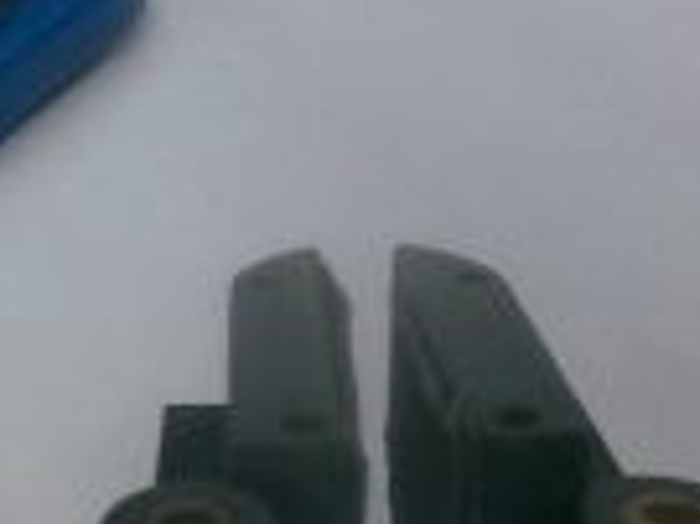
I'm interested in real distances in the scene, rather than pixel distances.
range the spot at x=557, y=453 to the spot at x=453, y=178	82 millimeters.
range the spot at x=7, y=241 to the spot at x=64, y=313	14 millimeters.
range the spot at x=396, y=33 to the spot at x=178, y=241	47 millimeters.
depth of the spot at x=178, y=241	148 millimeters.
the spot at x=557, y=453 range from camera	77 millimeters.
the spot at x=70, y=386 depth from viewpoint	136 millimeters.
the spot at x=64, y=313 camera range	141 millimeters.
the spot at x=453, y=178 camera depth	155 millimeters.
